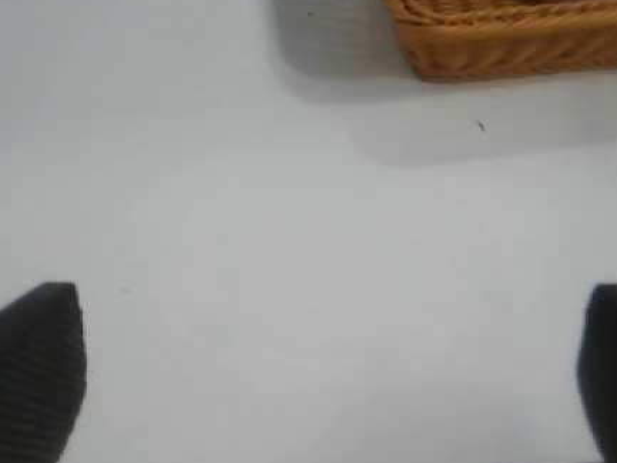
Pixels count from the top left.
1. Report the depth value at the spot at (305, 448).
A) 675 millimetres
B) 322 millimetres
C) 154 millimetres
B) 322 millimetres
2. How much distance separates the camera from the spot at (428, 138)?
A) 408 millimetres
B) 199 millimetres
A) 408 millimetres
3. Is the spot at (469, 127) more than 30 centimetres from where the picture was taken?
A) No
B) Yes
B) Yes
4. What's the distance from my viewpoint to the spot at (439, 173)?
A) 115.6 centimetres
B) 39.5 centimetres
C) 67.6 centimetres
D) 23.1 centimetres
B) 39.5 centimetres
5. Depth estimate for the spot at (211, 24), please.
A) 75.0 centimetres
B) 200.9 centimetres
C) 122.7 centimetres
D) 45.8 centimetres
D) 45.8 centimetres
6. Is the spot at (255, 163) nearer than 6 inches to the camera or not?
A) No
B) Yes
A) No
